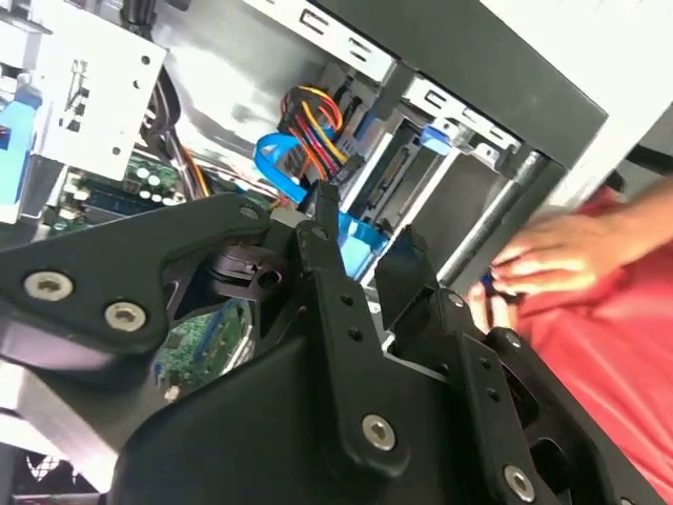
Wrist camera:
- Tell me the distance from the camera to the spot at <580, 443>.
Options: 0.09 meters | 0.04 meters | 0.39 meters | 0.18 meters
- 0.09 meters
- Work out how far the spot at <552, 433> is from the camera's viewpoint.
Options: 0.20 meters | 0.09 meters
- 0.09 meters
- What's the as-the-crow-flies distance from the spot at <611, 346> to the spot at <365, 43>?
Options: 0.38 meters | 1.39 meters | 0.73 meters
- 0.73 meters
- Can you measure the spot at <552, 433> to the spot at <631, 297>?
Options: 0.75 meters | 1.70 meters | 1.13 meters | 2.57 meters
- 0.75 meters
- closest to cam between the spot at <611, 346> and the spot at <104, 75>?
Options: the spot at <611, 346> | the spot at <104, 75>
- the spot at <104, 75>
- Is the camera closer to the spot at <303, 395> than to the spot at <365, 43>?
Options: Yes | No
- Yes
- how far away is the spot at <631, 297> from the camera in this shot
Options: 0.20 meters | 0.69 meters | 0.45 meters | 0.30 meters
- 0.69 meters
